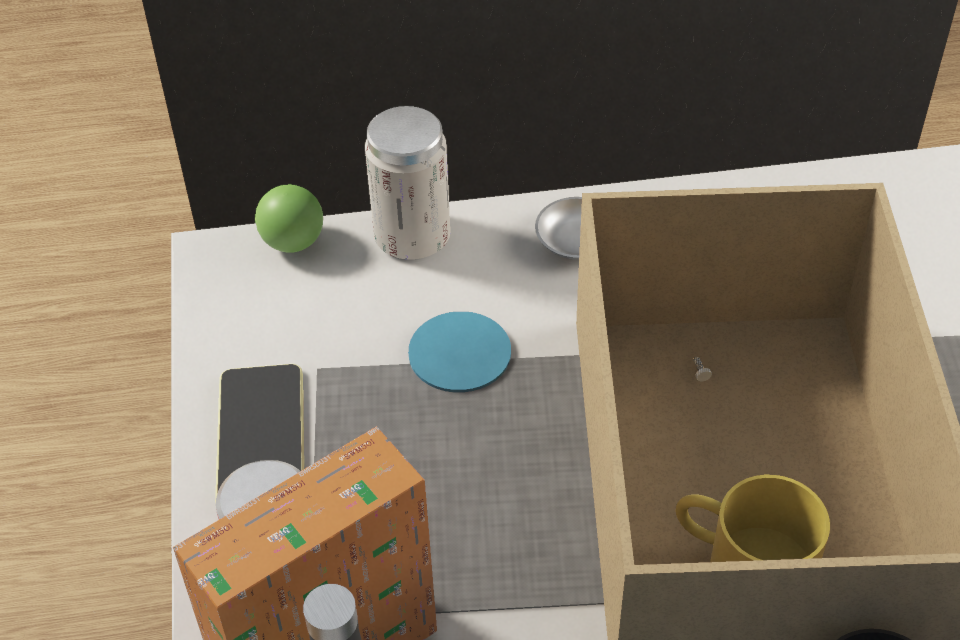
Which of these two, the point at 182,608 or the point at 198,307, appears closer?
the point at 182,608

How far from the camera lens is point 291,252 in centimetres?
143.0

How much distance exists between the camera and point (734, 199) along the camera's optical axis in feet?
4.09

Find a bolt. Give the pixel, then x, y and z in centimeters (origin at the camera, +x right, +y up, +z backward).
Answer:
[701,371], at (20.1, -4.7, -131.1)

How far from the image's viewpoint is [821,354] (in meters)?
1.34

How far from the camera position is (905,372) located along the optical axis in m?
1.18

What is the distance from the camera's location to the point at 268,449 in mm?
1272

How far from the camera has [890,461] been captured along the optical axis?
1231 mm

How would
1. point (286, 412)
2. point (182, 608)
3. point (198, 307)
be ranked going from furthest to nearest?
1. point (198, 307)
2. point (286, 412)
3. point (182, 608)

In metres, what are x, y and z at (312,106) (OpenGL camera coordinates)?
(-0.193, 0.246, -1.669)

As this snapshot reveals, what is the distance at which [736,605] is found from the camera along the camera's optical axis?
1.03 metres

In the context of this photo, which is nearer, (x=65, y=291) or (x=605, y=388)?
(x=605, y=388)

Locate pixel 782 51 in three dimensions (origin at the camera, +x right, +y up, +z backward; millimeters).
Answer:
(357, 317, -1707)

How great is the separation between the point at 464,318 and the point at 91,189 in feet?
4.24

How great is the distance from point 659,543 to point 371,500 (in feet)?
1.04

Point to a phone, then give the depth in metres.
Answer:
(259, 417), 1.295 metres

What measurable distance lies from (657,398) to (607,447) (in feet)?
0.74

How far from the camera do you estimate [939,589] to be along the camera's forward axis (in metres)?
1.02

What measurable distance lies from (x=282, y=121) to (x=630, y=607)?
0.85 metres
